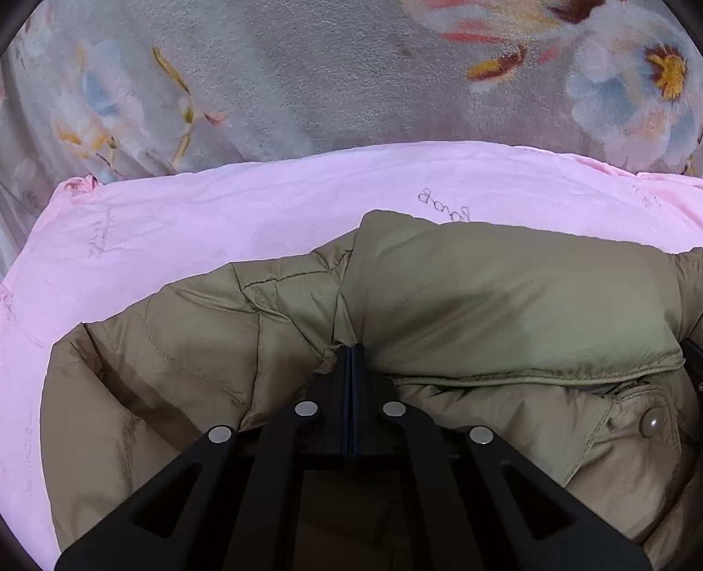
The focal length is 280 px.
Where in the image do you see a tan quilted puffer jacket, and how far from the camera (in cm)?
[488,301], 8.2 cm

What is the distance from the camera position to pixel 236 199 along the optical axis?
0.200m

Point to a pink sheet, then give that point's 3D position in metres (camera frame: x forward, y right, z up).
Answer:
(170, 224), at (0.203, -0.158, 0.053)

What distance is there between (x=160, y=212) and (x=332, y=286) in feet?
0.700

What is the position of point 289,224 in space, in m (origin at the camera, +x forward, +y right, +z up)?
(0.165, -0.038, 0.037)

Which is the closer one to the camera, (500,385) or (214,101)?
(500,385)

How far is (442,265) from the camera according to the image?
3.64 inches

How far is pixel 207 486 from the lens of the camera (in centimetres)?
4.4

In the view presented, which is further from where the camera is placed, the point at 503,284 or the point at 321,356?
the point at 321,356

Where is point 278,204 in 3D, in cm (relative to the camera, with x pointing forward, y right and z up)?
(18.1, -5.0, 5.5)

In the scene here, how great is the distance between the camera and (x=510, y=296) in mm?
79

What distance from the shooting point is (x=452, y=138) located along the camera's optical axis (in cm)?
20.6

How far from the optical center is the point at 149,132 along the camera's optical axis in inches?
8.78

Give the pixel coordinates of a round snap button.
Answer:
(651,422)

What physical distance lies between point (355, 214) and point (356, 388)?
10.0 cm

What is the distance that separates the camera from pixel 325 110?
200mm

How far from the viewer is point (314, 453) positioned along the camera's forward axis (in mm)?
62

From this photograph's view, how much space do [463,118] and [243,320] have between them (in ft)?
0.720

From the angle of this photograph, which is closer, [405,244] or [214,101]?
[405,244]

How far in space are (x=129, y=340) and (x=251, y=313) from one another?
0.066 metres
